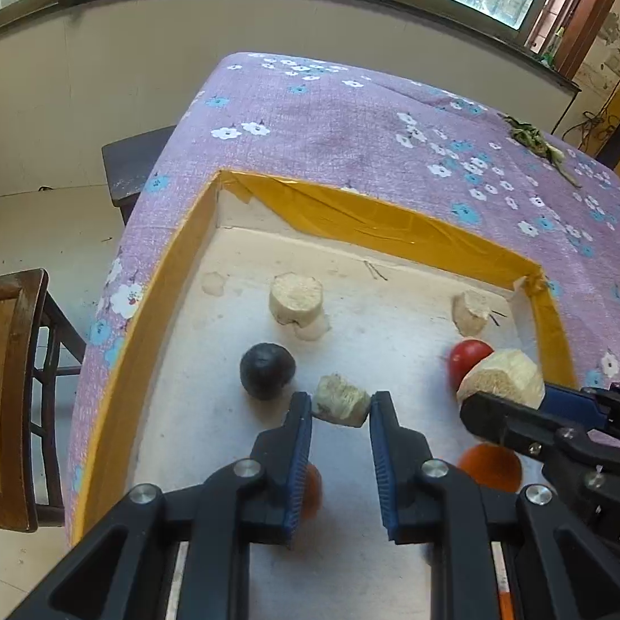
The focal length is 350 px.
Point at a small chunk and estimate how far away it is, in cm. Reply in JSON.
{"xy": [341, 401], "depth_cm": 11.1}
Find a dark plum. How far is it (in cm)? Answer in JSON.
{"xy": [266, 370], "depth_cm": 14.6}
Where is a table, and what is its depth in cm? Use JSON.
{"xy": [344, 111], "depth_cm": 33.3}
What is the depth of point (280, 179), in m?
0.183
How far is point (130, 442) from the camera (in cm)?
11.8
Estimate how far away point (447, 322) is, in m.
0.215
